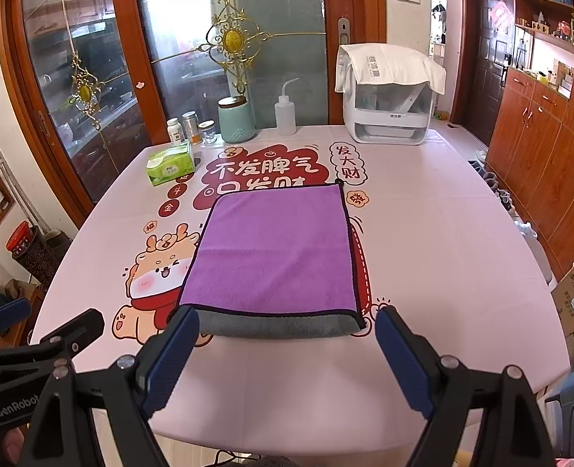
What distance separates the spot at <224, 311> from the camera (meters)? About 0.368m
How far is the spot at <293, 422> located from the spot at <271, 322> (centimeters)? About 14.9cm
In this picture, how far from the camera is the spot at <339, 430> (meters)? About 0.247m
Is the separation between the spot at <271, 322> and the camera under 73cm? Yes
